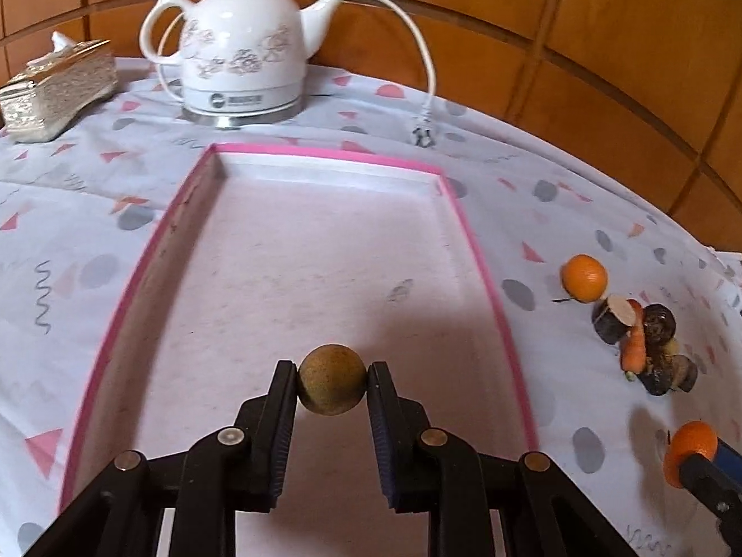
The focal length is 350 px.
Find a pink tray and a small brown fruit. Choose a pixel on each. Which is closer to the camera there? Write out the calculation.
Pink tray: at (473, 248), depth ≈ 20.2 cm
Small brown fruit: at (331, 380), depth ≈ 10.5 cm
Comparison: 10.5 < 20.2
Closer: small brown fruit
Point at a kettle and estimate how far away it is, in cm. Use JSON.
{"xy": [243, 57], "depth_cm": 28.0}
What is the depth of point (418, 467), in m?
0.068
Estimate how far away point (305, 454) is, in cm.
13.5
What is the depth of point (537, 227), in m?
0.287
